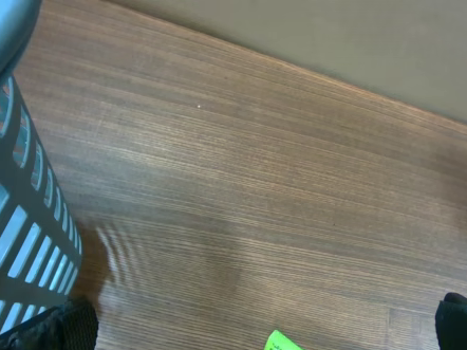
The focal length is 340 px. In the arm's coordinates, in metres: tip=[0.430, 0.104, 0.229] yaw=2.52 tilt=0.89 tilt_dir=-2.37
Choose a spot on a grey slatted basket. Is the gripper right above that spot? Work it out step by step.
Grey slatted basket: pixel (5, 242)
Spot straight below the gripper: (208, 332)
Offset right in the picture: about -0.098 m
Offset up in the picture: about 0.029 m
Picture right, in the arm's axes = (cos(yaw), sin(yaw)) = (cos(2.52), sin(2.52)) = (-0.813, 0.582)
Picture up, in the arm's axes = (-sin(yaw), cos(yaw)) = (-0.582, -0.813)
Move = offset right * picture right + offset up * picture up = -0.098 * (-0.813, 0.582) + 0.029 * (-0.582, -0.813) = (0.063, -0.081) m
Goal = tip + move = (0.430, 0.104) + (0.063, -0.081) = (0.493, 0.023) m
Length of the move = sqrt(0.063^2 + (-0.081)^2) = 0.103 m
Lined up (within 0.02 m)? 0.103 >= 0.02, so no
